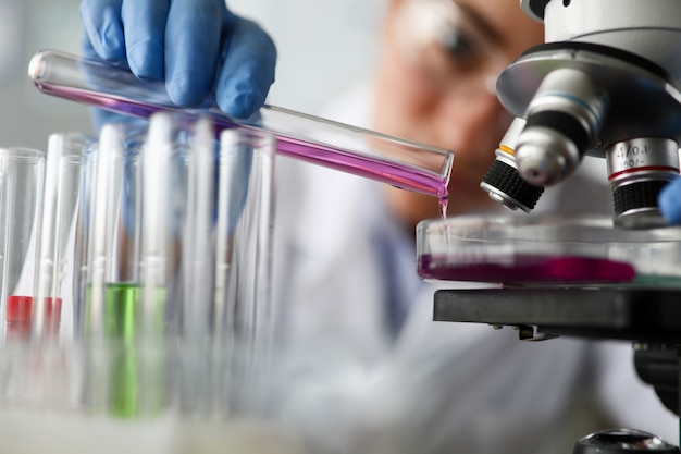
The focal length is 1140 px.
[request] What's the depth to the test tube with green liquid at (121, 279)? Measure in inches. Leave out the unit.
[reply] 16.2
